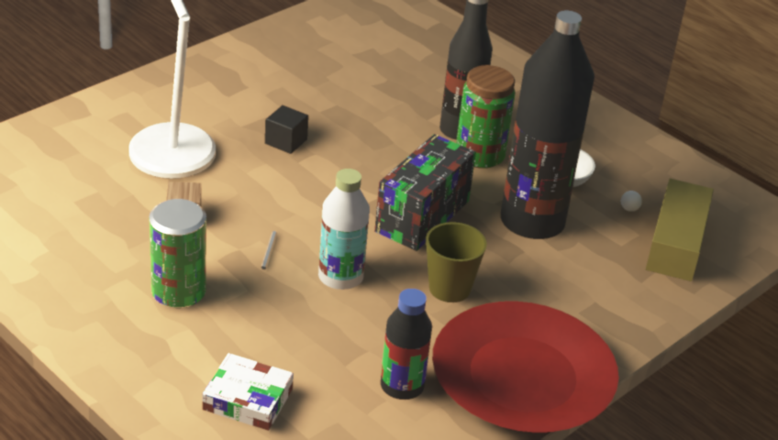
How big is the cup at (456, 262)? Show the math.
Physical span ~ 9.8 cm
Edges: (456, 223), (456, 302)
Apparent span = 302 - 223 = 79 px
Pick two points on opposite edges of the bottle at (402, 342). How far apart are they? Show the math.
Physical span ~ 5.1 cm
Edges: (384, 341), (430, 346)
Apparent span = sqrt((430 - 384)**2 + (346 - 341)**2) = 46 px
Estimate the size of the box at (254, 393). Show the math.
Physical span ~ 8.5 cm
Edges: (211, 380), (284, 403)
Apparent span = sqrt((284 - 211)**2 + (403 - 380)**2) = 77 px
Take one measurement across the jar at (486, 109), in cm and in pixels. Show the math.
Physical span ~ 14.1 cm
Edges: (478, 166), (493, 66)
Apparent span = sqrt((493 - 478)**2 + (166 - 66)**2) = 101 px
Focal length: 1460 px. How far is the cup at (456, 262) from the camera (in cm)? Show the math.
Distance from the camera = focal length * physical span / apparent span = 1460 * 9.8 / 79 = 181.1 cm
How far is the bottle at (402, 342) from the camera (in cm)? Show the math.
Distance from the camera = focal length * physical span / apparent span = 1460 * 5.1 / 46 = 161.9 cm
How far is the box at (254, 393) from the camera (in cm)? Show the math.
Distance from the camera = focal length * physical span / apparent span = 1460 * 8.5 / 77 = 161.2 cm
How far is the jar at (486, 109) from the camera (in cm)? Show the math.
Distance from the camera = focal length * physical span / apparent span = 1460 * 14.1 / 101 = 203.8 cm
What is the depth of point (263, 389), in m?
1.631
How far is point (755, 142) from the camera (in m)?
3.303
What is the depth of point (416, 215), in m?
1.851
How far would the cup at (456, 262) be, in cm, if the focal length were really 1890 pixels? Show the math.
Distance from the camera = focal length * physical span / apparent span = 1890 * 9.8 / 79 = 234.5 cm
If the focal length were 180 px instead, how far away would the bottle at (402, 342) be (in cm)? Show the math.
Distance from the camera = focal length * physical span / apparent span = 180 * 5.1 / 46 = 20.0 cm
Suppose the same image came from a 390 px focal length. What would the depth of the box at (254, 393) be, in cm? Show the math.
Distance from the camera = focal length * physical span / apparent span = 390 * 8.5 / 77 = 43.1 cm
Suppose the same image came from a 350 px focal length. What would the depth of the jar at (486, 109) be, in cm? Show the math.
Distance from the camera = focal length * physical span / apparent span = 350 * 14.1 / 101 = 48.9 cm
